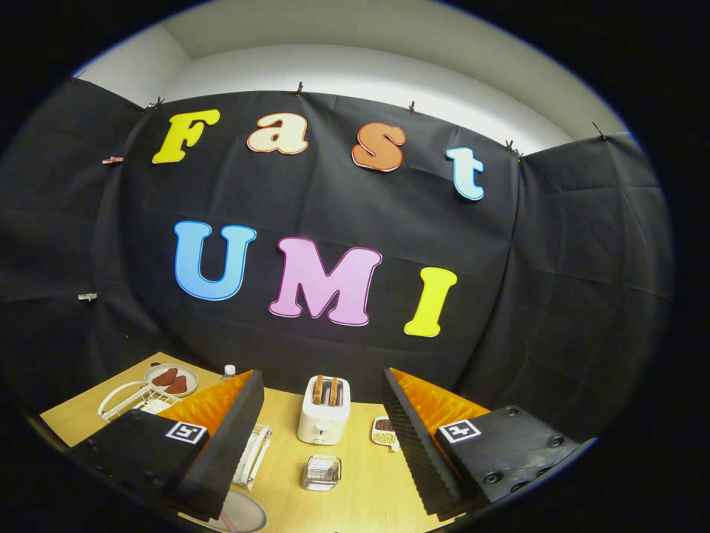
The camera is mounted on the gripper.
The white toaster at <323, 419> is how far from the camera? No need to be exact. 0.46m.
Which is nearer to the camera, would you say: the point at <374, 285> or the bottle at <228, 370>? The bottle at <228, 370>.
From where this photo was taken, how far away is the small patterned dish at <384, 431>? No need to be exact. 0.57m.
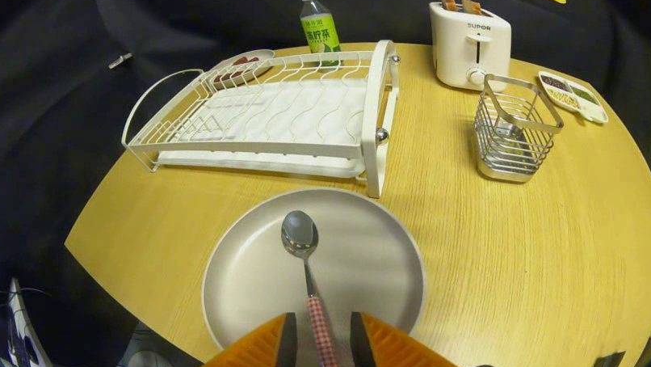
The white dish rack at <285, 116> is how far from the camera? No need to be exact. 0.40m.
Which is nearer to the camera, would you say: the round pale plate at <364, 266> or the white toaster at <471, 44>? The round pale plate.
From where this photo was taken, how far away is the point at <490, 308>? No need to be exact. 0.16m.
